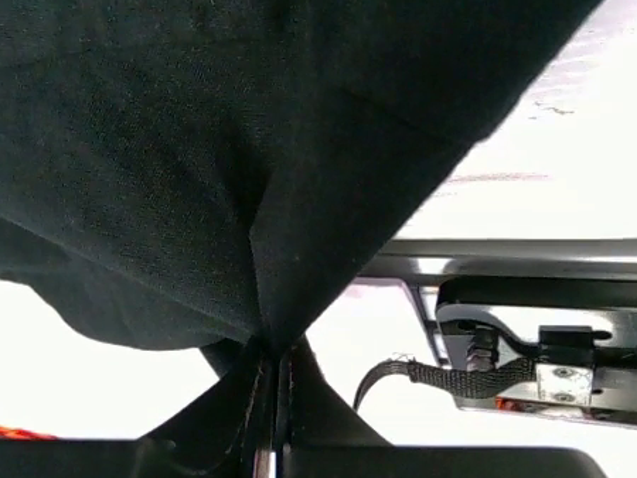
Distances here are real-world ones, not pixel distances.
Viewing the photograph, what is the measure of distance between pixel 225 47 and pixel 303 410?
0.081m

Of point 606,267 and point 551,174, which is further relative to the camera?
point 606,267

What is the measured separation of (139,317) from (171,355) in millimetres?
77

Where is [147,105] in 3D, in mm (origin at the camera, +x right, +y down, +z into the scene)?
(-44, -34, 143)

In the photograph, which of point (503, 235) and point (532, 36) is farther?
point (503, 235)

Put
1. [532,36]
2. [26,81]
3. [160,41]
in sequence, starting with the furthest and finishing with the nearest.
[26,81]
[160,41]
[532,36]

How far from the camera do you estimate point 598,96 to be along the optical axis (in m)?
0.114

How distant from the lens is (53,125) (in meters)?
0.156

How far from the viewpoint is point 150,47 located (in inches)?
5.08

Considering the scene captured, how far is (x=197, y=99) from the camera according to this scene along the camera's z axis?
138 mm

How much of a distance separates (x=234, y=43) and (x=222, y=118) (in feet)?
0.071

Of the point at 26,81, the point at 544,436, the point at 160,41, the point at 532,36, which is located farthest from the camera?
the point at 544,436

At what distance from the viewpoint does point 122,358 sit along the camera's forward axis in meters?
0.323

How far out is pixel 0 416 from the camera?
0.635 metres

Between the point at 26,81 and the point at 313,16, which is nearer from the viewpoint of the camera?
the point at 313,16

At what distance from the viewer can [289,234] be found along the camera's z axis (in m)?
0.150

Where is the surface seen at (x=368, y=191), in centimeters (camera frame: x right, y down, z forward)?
(1.3, -1.2, 14.1)

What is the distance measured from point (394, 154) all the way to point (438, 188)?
20mm

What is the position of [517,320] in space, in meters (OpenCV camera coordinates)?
(0.066, 0.027, 0.183)

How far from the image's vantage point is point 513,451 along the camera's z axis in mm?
33

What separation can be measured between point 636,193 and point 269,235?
0.300 ft

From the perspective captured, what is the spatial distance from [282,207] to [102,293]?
113 mm

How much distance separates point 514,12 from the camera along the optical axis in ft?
0.338
